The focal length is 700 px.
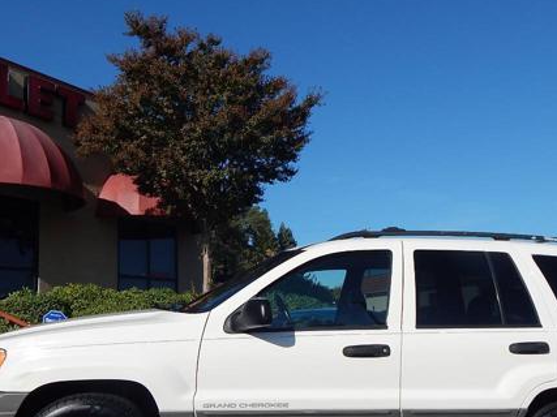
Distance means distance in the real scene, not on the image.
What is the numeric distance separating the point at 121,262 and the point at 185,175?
3630 millimetres

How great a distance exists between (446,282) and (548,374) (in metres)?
0.88

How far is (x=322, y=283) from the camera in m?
4.79

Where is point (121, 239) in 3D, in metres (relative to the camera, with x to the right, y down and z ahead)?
(-3.39, 0.67, 15.28)

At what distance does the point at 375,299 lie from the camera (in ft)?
15.3

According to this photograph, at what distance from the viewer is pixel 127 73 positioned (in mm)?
12907

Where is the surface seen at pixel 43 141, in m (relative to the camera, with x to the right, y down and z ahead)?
(-4.03, -1.15, 12.25)

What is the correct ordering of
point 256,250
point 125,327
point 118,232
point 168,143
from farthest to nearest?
point 256,250 > point 118,232 > point 168,143 > point 125,327

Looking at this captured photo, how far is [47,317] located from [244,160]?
5.79 m

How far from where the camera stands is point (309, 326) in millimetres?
4465

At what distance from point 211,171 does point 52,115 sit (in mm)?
3661

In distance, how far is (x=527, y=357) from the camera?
4445 millimetres

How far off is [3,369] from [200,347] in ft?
3.96

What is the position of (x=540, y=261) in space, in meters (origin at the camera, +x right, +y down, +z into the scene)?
(1.86, 0.37, 4.85)

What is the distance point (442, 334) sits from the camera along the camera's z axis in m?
4.45

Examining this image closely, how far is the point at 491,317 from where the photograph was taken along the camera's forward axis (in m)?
4.59

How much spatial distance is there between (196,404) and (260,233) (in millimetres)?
51179

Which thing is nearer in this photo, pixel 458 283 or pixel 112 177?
pixel 458 283

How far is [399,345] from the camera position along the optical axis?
4.39 meters

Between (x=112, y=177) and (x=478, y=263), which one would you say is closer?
(x=478, y=263)

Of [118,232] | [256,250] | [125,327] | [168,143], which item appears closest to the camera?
[125,327]

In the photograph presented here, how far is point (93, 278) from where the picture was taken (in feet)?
47.3
